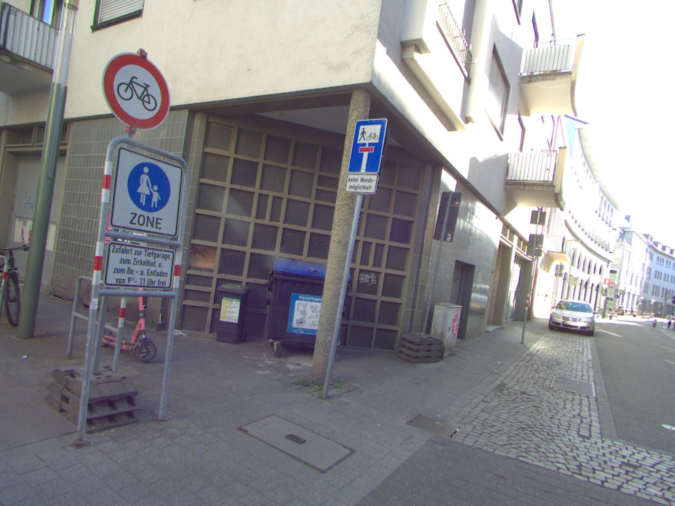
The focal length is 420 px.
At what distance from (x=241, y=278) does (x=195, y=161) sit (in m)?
2.04

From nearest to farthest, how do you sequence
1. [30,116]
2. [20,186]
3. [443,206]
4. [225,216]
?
[225,216] < [443,206] < [30,116] < [20,186]

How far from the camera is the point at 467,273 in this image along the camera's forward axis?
11.2 metres

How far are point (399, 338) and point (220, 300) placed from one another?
3378 millimetres

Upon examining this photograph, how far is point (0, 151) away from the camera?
35.8 feet

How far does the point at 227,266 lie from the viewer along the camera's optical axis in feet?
23.5

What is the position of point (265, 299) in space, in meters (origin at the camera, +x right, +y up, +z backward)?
(-1.28, -0.79, -7.33)

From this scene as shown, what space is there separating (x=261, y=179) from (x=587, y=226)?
53016 mm

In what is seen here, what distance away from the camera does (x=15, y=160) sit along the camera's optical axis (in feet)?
35.8

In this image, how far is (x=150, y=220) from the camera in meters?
3.25

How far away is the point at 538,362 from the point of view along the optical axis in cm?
961

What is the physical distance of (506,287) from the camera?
52.3 feet

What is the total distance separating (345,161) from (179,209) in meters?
2.38

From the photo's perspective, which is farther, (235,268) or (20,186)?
(20,186)

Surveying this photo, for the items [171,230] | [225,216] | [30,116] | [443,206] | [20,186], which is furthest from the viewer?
[20,186]

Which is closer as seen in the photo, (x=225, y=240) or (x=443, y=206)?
(x=225, y=240)

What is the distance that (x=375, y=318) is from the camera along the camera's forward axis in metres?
7.75

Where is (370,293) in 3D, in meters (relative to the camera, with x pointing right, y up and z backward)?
(0.62, -0.73, -7.79)

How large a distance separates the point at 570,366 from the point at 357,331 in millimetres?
5332

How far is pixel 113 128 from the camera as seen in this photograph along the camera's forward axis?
801 centimetres

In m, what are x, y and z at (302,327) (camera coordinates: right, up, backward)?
(-0.53, -1.10, -6.30)

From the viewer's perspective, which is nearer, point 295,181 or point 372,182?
point 372,182

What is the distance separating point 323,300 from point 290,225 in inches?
98.4
